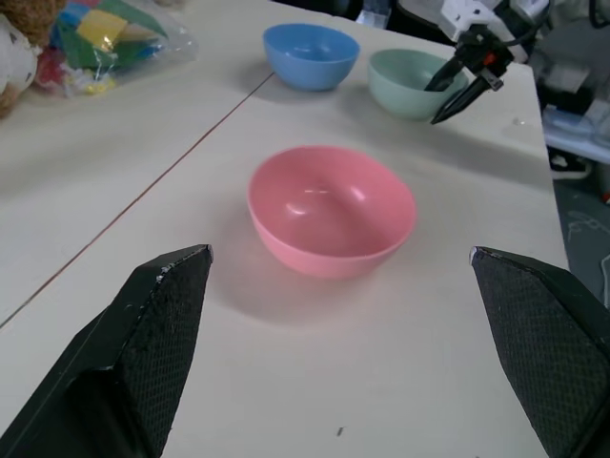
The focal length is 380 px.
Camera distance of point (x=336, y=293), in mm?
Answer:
about 277 millimeters
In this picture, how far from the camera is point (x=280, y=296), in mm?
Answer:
about 269 millimeters
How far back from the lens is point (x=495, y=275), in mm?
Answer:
about 92 millimeters
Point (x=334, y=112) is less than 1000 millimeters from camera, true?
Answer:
yep
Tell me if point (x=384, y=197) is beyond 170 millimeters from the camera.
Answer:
yep
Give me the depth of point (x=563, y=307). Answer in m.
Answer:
about 0.068 meters
